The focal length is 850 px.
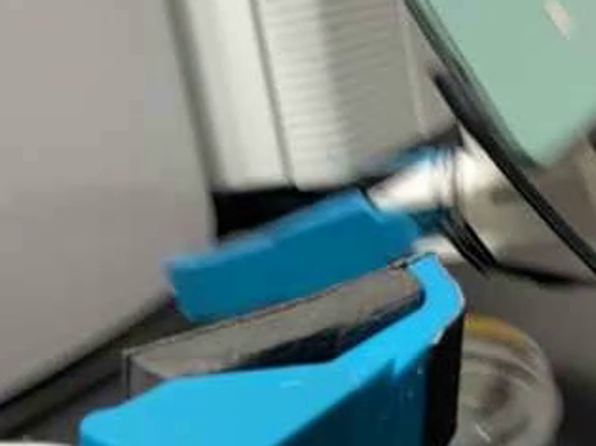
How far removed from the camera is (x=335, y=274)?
34.5cm

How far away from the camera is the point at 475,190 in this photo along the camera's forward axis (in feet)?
1.048

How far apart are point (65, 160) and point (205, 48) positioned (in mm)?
126

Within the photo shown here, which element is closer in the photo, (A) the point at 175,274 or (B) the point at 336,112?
(A) the point at 175,274

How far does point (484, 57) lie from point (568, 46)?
5.5 centimetres

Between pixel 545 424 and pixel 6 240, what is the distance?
24.0 centimetres

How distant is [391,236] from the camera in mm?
339

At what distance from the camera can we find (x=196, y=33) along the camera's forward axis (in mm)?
491

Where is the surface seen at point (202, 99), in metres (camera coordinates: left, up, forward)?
(0.057, 0.073, 0.504)

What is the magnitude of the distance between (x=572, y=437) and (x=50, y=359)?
0.787ft

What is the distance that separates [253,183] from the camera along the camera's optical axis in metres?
0.512

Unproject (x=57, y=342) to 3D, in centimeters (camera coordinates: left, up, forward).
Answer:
(11.1, -5.5, 40.4)

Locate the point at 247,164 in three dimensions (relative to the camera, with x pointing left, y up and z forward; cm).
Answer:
(3.0, 3.5, 51.0)

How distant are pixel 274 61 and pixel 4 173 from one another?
0.169 meters

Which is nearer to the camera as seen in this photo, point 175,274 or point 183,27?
point 175,274

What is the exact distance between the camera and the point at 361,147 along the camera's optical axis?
0.498 m

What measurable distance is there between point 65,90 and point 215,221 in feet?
0.541

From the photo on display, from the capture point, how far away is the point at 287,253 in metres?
0.344

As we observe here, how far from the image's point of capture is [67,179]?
0.405 meters

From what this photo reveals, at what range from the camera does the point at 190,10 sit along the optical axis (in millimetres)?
486
